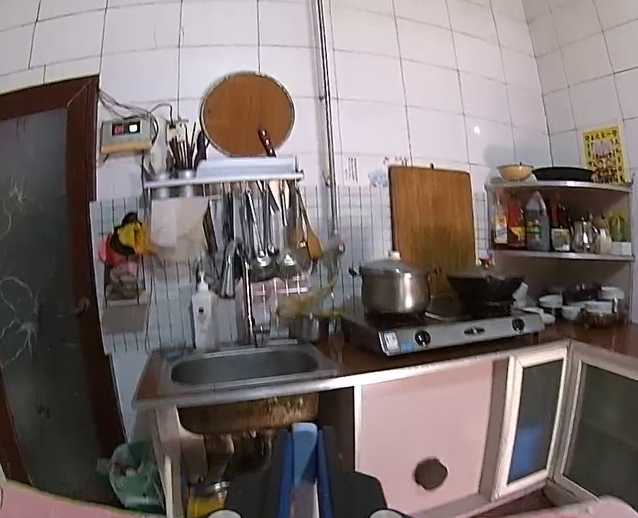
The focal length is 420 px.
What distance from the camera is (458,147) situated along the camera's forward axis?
6.224 feet

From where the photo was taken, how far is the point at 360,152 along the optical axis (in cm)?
174.4

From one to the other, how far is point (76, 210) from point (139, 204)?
0.258 metres

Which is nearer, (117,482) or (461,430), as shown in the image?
(117,482)

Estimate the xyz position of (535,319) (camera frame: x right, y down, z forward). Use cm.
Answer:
(81.6, 19.8, 142.6)

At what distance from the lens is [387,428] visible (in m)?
1.225

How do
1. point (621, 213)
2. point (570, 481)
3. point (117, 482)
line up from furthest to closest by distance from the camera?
point (621, 213) > point (570, 481) > point (117, 482)

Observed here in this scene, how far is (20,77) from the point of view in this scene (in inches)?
51.95

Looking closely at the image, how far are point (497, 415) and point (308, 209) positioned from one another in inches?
41.69

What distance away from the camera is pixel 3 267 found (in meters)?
1.342

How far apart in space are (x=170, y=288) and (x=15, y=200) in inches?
29.96

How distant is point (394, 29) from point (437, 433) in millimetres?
1777

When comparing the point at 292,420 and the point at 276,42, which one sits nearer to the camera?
the point at 292,420

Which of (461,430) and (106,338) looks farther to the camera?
(106,338)

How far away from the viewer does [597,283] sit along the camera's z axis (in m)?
1.779

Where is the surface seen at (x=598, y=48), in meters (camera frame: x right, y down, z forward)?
(1.433, -1.166, 1.633)

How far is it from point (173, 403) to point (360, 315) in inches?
30.00

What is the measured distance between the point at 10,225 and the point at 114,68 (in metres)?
0.751

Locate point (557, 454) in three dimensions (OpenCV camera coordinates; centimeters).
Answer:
(99.6, 75.2, 138.1)

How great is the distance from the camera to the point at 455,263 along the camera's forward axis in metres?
1.856

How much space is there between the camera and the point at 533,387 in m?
1.354

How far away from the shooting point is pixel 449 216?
6.077 feet

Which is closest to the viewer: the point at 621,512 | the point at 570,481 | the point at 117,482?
the point at 621,512
